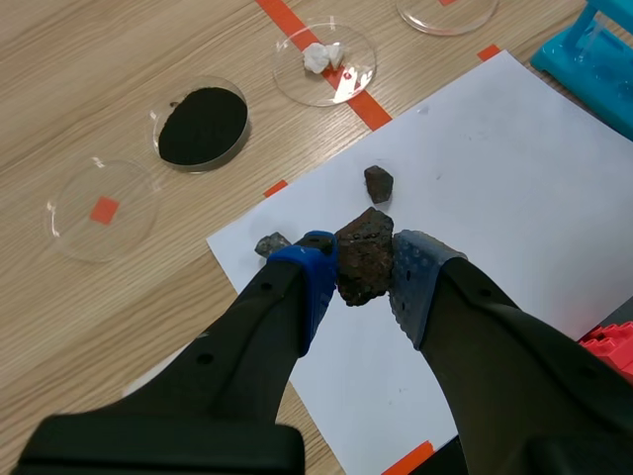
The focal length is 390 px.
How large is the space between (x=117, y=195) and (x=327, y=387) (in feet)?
0.742

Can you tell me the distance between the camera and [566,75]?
0.301 meters

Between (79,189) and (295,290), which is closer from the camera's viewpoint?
(295,290)

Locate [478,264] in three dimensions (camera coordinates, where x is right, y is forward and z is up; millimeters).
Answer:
(111, 272, -14)

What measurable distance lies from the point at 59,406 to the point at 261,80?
29.7 centimetres

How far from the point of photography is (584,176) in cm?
28.4

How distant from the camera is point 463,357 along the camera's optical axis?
0.335 ft

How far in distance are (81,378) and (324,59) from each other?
12.16 inches

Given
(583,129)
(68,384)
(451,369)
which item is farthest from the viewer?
(583,129)

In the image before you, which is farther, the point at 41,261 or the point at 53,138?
the point at 53,138

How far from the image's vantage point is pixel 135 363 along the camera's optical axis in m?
0.273

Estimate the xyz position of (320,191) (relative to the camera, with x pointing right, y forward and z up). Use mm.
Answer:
(0, 301, 41)

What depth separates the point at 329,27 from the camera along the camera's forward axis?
35.2cm

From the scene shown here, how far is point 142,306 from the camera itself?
0.937ft

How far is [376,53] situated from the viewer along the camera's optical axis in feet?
1.108

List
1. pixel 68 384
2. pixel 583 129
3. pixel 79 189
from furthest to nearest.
pixel 79 189, pixel 583 129, pixel 68 384

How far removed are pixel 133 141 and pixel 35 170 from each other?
89 mm

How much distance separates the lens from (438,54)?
33.2 cm

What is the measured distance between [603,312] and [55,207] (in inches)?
16.47

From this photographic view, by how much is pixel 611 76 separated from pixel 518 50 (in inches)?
2.87

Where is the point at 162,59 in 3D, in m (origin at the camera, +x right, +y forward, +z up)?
(-0.146, 0.357, 0.172)

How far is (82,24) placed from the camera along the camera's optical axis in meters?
0.380

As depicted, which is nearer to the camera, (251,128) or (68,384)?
(68,384)
